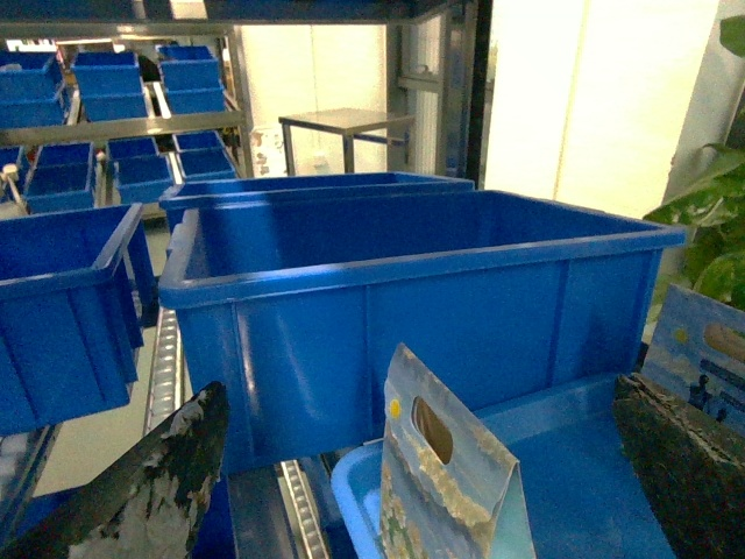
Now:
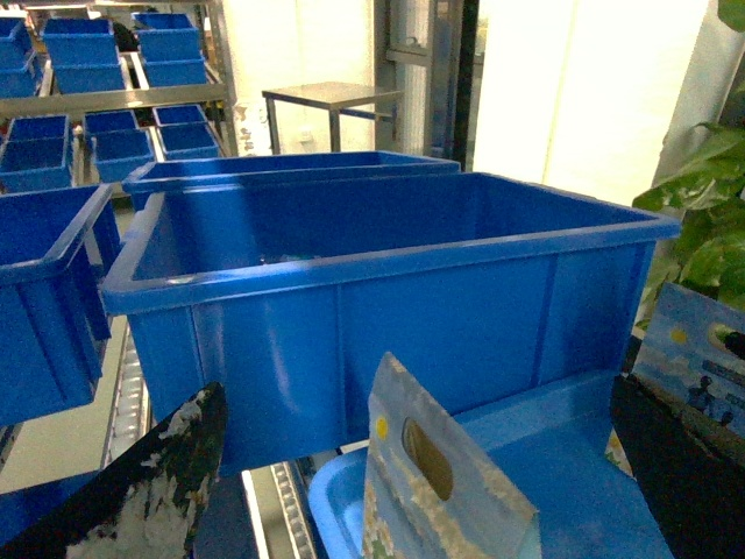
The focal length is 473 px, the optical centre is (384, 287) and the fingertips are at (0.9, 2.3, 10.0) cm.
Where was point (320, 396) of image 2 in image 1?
[347, 391]
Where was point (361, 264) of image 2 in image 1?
[387, 267]
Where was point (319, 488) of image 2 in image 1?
[341, 476]
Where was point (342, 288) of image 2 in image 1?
[370, 289]
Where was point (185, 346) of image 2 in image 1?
[229, 340]
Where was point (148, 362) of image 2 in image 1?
[194, 355]
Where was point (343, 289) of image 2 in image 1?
[371, 290]
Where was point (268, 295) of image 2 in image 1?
[304, 294]
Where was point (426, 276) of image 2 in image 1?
[446, 279]
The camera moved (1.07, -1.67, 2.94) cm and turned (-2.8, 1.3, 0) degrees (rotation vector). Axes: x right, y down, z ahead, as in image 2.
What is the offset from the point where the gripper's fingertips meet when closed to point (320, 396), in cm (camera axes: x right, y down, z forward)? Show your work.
Match in image 1: (347, 391)
Lens distortion: small
Without the rotation = (347, 391) rotated by (2.8, -1.3, 0) degrees = (337, 367)
Disparity in y = 367 - 396 = -29 px
Pixels from centre = 367 - 287 = 80 px
Depth = (focal length × move down - pixels from centre × move ahead) / disparity = (473 × (-1.67) - 80 × 2.94) / (-29) = (-789.91 - 235.2) / (-29) = -1025.11 / (-29) = 35.3 cm
Right of the camera = (x - centre x) × depth / focal length = (320 - 384) × 35.3 / 473 = -4.8 cm
Down from the camera = (y - centre y) × depth / focal length = (396 - 287) × 35.3 / 473 = 8.1 cm
From the fingertips = (right, down, depth) - fingertips = (-4.8, 8.1, 35.3) - (0.9, 2.3, 10.0) = (-5.7, 5.8, 25.3) cm
Between the fingers? no
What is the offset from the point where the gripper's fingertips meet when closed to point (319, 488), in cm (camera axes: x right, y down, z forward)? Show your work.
Match in image 1: (341, 476)
Lens distortion: small
Without the rotation = (341, 476) rotated by (2.8, -1.3, 0) degrees = (331, 450)
Disparity in y = 450 - 488 = -38 px
Pixels from centre = 450 - 287 = 163 px
Depth = (focal length × move down - pixels from centre × move ahead) / disparity = (473 × (-1.67) - 163 × 2.94) / (-38) = (-789.91 - 479.22) / (-38) = -1269.13 / (-38) = 33.4 cm
Right of the camera ≈ -4.6 cm
Down from the camera ≈ 14.4 cm
From the fingertips = (right, down, depth) - fingertips = (-4.6, 14.4, 33.4) - (0.9, 2.3, 10.0) = (-5.5, 12.1, 23.4) cm
Between the fingers? no
